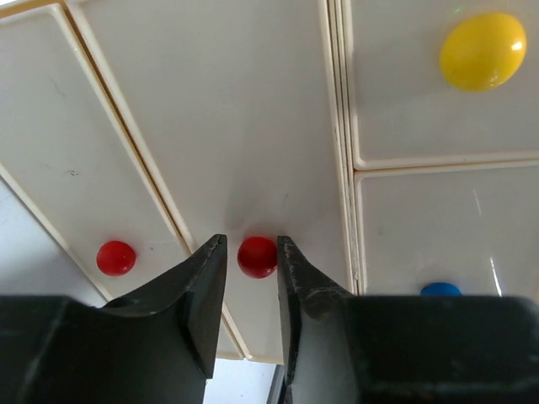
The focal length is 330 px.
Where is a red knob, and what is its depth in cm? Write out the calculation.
Pixel: (116, 257)
Edge pixels: (102, 245), (128, 271)
Span in pixels = √((128 − 102)² + (271 − 245)²) = 37 px
Real span ≈ 1.9 cm
Depth = focal length × real span ÷ span in pixels = 330 × 1.9 ÷ 37 = 16.9 cm
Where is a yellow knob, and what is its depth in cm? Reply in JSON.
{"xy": [483, 50], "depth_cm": 8.4}
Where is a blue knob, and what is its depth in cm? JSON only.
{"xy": [439, 288], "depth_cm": 15.2}
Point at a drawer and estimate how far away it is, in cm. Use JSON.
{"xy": [217, 84], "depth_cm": 11.0}
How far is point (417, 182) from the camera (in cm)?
12.3
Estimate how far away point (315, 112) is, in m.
0.110
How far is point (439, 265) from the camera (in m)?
0.148
